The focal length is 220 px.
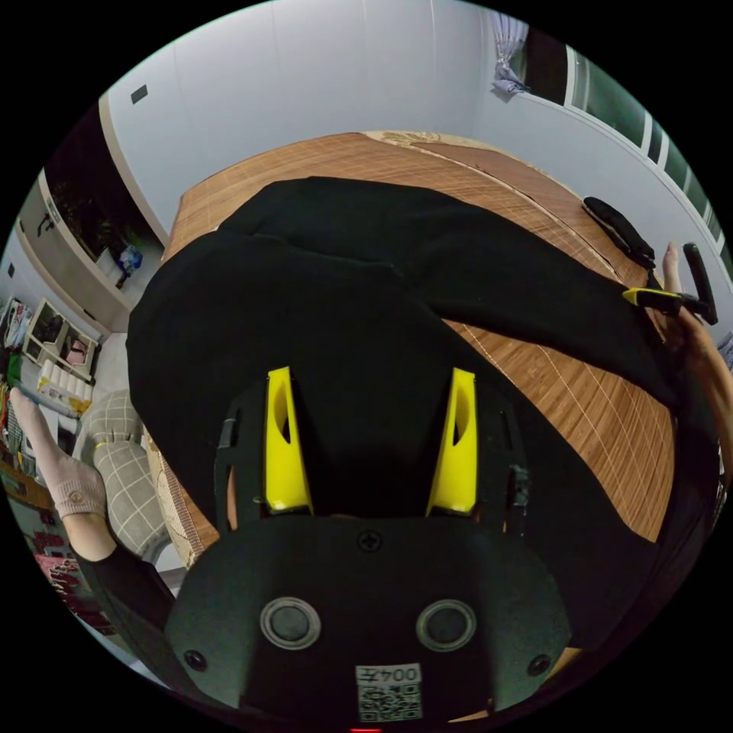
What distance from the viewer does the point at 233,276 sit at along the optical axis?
0.21 m

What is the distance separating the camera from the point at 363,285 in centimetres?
20.8

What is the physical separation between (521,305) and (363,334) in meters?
0.19

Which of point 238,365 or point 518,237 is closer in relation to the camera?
point 238,365

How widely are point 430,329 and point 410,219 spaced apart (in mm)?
188

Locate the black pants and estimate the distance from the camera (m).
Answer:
(366, 306), 0.200 m

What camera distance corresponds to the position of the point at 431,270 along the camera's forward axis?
222 mm

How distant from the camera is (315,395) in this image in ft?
0.56

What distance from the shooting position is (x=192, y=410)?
16.0 cm

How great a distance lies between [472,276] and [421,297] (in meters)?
0.07

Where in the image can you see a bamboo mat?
(595, 411)

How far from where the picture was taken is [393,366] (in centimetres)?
18.0

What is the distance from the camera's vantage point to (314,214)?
0.27m

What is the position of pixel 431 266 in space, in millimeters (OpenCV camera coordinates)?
(71, -123, 224)

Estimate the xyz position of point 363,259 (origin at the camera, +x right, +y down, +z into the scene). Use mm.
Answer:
(-6, -130, 228)

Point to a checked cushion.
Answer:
[126, 459]

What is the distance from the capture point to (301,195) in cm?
29.5

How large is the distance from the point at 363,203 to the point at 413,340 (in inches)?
10.21
